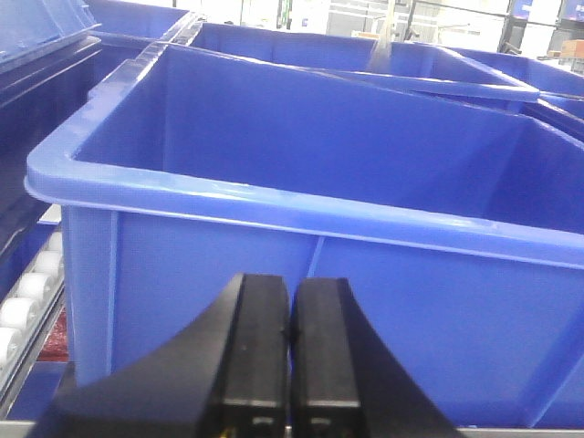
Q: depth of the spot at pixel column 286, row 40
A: I'd estimate 883 millimetres.
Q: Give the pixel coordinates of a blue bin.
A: column 275, row 265
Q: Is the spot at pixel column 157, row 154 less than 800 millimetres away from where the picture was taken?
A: Yep
